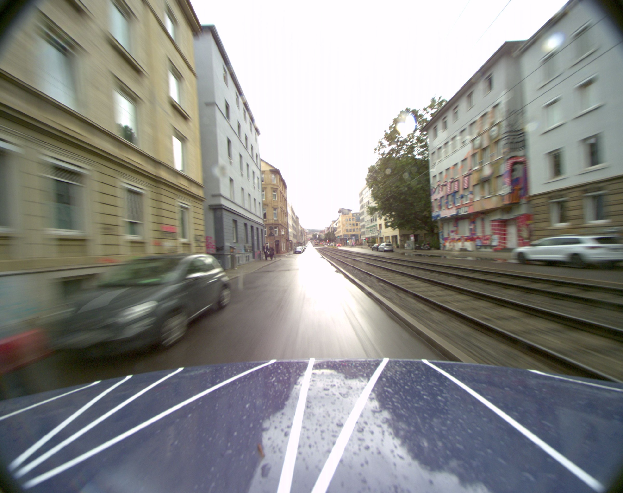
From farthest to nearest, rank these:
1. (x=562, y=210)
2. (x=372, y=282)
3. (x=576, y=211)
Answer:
1. (x=562, y=210)
2. (x=576, y=211)
3. (x=372, y=282)

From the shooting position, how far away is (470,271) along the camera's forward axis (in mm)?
10149

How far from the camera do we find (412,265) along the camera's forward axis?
15.4m

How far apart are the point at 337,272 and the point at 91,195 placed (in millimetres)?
11004

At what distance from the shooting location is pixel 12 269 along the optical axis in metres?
4.62

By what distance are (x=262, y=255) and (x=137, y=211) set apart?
18599 mm

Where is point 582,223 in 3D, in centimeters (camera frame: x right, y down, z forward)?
(1643, -153, 1330)

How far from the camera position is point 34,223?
16.5 ft

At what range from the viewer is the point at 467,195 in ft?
81.5

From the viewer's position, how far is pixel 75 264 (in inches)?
230

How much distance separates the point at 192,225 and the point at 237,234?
22.6 feet

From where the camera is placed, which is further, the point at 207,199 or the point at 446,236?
the point at 446,236

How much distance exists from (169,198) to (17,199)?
17.2 ft

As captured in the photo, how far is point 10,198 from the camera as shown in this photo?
4.67m

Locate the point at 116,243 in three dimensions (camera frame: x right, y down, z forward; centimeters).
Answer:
(-639, -16, 712)

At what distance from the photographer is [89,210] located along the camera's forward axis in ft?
20.7

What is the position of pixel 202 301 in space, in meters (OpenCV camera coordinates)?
(-2.32, 1.10, 4.59)

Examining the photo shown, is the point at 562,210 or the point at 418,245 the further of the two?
the point at 418,245

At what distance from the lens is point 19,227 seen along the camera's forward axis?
478 centimetres

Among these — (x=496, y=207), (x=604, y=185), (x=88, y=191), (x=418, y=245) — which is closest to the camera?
(x=88, y=191)

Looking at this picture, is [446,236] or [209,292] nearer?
[209,292]

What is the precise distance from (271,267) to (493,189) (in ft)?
72.4

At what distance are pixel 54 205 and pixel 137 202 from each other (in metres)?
2.72
